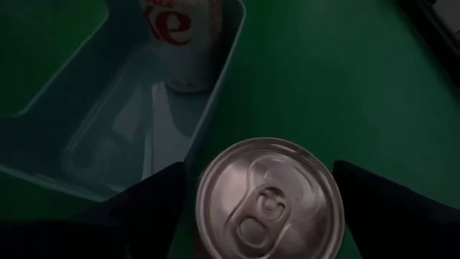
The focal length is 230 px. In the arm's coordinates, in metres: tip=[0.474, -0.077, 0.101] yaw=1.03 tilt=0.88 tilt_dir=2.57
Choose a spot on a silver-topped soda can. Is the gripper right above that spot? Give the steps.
Silver-topped soda can: at (269, 198)
Where the gripper would land: (252, 170)
Offset right in the picture ≈ 0.003 m
Offset up in the picture ≈ -0.017 m
Picture right, in the arm's axes = (cos(yaw), sin(yaw)) = (cos(1.03), sin(1.03)) = (0.515, 0.857)
Picture up, in the arm's axes = (-sin(yaw), cos(yaw)) = (-0.857, 0.515)
Move = offset right * picture right + offset up * picture up = 0.003 * (0.515, 0.857) + (-0.017) * (-0.857, 0.515) = (0.016, -0.006) m
New position = tip + move = (0.474, -0.077) + (0.016, -0.006) = (0.490, -0.083) m
Distance to move = sqrt(0.016^2 + (-0.006)^2) = 0.017 m
Lined up (within 0.02 m)? 0.017 < 0.02, so yes
